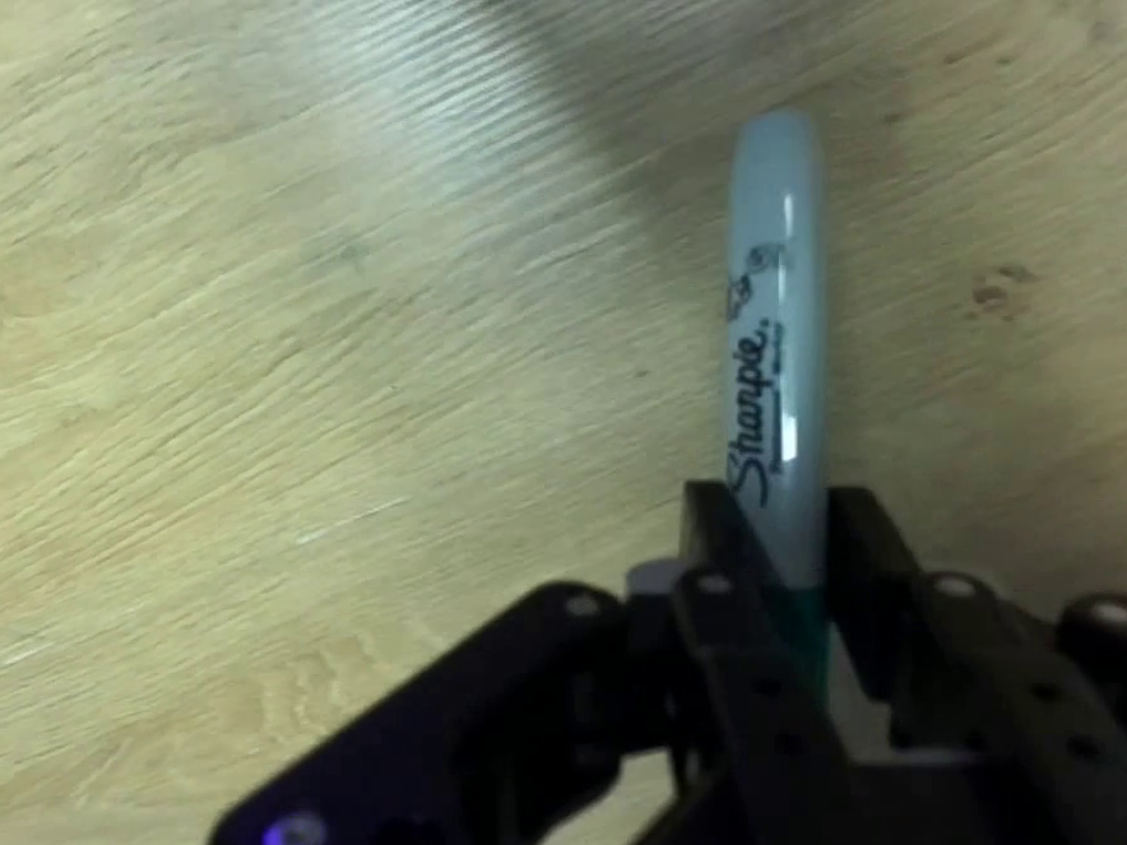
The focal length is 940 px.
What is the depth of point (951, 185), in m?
0.286
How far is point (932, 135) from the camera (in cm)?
28.3
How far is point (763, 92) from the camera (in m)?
0.284
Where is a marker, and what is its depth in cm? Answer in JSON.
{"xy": [764, 418], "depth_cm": 16.4}
